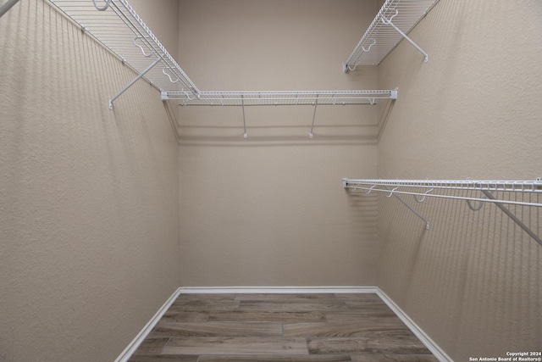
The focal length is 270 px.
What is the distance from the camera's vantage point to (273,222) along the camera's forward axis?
2268 millimetres

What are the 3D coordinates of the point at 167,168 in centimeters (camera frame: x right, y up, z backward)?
(-79, 10, -204)

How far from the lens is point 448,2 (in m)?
1.38

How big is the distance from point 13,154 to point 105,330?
900mm

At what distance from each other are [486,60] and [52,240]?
1882mm

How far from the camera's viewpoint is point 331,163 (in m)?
2.27

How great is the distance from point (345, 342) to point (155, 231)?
4.58 ft

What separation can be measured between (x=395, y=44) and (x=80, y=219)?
7.25ft

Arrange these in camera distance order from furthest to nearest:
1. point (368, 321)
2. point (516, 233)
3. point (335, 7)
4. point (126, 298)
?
point (335, 7) > point (368, 321) > point (126, 298) > point (516, 233)

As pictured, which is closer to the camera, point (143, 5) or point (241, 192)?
point (143, 5)

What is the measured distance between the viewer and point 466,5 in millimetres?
1259

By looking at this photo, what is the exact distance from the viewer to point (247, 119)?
2.28 metres

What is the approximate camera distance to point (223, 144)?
89.4 inches

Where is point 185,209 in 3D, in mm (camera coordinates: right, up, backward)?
(-722, -244, -2275)

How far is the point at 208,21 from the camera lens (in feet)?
7.43

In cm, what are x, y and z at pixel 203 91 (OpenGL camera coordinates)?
(-57, 76, -228)

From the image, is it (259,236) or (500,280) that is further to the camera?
(259,236)

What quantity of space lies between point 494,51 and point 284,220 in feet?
5.46

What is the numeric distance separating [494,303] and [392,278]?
903 millimetres

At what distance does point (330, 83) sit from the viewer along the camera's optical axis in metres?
2.27

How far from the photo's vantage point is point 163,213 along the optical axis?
1.96 meters

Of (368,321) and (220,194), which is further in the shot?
(220,194)

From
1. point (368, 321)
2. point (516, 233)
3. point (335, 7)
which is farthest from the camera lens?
point (335, 7)
